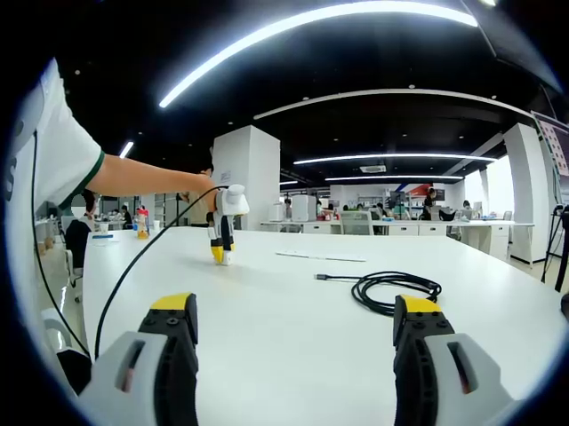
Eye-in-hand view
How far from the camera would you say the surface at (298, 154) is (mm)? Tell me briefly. The depth is 5165 mm.
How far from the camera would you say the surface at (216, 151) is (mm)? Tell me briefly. The depth is 3573 mm.
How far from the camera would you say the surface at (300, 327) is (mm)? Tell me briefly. The depth is 201 mm.
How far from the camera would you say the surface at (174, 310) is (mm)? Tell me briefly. The depth is 80 mm.
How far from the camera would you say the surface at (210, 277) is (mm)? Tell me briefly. The depth is 369 mm.
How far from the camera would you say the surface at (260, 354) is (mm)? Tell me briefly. The depth is 147 mm.
